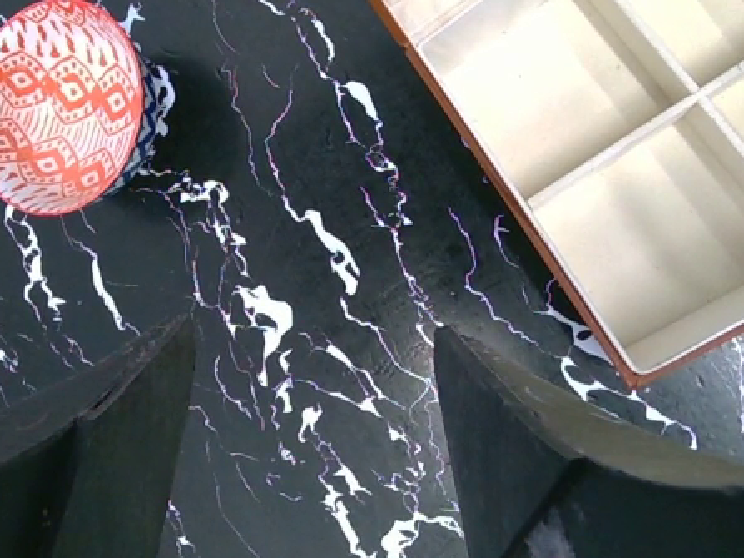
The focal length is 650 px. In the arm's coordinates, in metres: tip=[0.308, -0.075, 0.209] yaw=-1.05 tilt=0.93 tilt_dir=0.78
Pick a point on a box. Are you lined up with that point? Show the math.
Box: pixel (601, 124)
Where the gripper would land if it went straight down: (439, 292)
Error right in the picture ≈ 0.077 m
Error up in the picture ≈ 0.082 m
Picture right, in the arm's axes = (cos(yaw), sin(yaw)) = (cos(-1.05), sin(-1.05)) = (0.498, -0.867)
Picture up, in the arm's axes = (-sin(yaw), cos(yaw)) = (0.867, 0.498)
Move = error right × picture right + error up × picture up = 0.077 × (0.498, -0.867) + 0.082 × (0.867, 0.498) = (0.109, -0.026) m
Target = tip + move = (0.308, -0.075) + (0.109, -0.026) = (0.417, -0.101) m
Length of the move = √(0.109² + (-0.026)²) = 0.112 m
Lined up (within 0.02 m)? 0.112 ≥ 0.02, so no
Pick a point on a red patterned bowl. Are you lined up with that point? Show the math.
Red patterned bowl: pixel (52, 102)
Where the gripper would land if it went straight down: (439, 292)
Error right in the picture ≈ -0.229 m
Error up in the picture ≈ 0.109 m
Picture right, in the arm's axes = (cos(yaw), sin(yaw)) = (cos(-1.05), sin(-1.05)) = (0.498, -0.867)
Picture up, in the arm's axes = (-sin(yaw), cos(yaw)) = (0.867, 0.498)
Move = error right × picture right + error up × picture up = -0.229 × (0.498, -0.867) + 0.109 × (0.867, 0.498) = (-0.020, 0.253) m
Target = tip + move = (0.308, -0.075) + (-0.020, 0.253) = (0.288, 0.178) m
Length of the move = √((-0.020)² + 0.253²) = 0.254 m
Lined up (within 0.02 m)? 0.254 ≥ 0.02, so no
